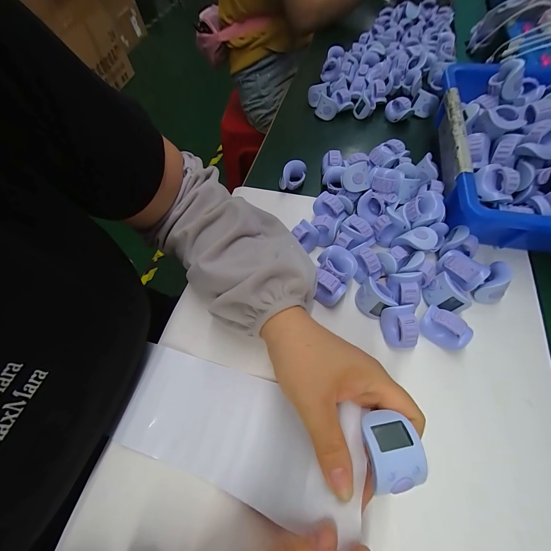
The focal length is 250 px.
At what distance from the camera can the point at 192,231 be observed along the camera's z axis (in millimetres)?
240

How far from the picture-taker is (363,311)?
0.850 ft

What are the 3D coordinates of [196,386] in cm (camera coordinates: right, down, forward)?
(-7.5, 10.6, 23.9)

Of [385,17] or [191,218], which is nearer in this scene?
[191,218]

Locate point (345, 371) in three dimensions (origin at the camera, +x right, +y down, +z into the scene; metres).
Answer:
(0.046, 0.063, 0.164)

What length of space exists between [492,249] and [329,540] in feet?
1.048

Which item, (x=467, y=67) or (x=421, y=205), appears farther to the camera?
(x=467, y=67)

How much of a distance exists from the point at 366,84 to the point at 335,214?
29.6 centimetres

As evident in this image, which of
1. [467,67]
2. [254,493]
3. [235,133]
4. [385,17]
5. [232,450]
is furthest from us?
[235,133]

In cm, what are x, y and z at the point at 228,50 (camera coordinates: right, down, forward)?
(-13.7, -65.7, 73.0)

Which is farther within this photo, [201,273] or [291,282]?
[201,273]

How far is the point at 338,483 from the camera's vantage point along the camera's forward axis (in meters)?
0.152

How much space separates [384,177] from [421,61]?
291 mm

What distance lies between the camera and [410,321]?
0.223 meters

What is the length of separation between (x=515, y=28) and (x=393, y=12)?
0.784 feet

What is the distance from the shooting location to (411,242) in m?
0.254

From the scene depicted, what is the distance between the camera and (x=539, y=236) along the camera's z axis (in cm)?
24.3

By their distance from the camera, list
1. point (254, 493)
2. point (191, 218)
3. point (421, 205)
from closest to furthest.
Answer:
point (254, 493)
point (191, 218)
point (421, 205)

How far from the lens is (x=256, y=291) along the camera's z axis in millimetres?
195

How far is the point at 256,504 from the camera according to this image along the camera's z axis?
0.591 feet

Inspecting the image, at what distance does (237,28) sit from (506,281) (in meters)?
0.847

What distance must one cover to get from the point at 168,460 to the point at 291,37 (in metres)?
0.884

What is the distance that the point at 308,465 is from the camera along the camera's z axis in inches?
6.88
